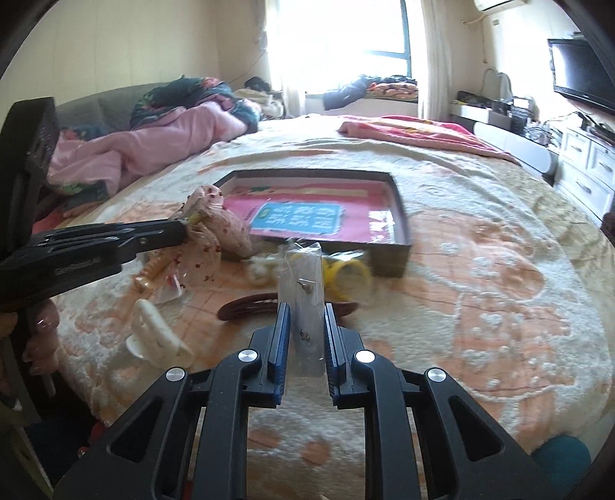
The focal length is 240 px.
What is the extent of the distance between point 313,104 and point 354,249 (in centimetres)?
286.4

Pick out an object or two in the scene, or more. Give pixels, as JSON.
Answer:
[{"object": "small clear plastic bag", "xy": [303, 285]}]

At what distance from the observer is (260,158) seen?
2.082 ft

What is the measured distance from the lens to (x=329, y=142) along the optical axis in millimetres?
710

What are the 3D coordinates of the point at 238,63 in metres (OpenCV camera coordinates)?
(-0.831, -2.372, 2.172)

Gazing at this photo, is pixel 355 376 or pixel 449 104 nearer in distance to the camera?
pixel 355 376

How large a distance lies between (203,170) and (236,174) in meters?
0.28

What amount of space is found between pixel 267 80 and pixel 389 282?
296.7 centimetres

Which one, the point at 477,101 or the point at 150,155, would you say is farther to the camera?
the point at 477,101

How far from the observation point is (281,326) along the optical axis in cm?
9.6

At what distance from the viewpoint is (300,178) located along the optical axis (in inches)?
16.43

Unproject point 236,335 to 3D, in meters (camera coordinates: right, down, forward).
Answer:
(-0.053, 0.065, 0.173)

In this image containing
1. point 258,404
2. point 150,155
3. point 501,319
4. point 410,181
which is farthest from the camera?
point 150,155

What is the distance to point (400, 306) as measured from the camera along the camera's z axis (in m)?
0.19

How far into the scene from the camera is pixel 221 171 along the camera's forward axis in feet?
1.97

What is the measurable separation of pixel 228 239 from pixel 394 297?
0.16 m

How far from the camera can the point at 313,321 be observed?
112 millimetres

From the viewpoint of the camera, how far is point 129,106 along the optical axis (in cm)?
105.9
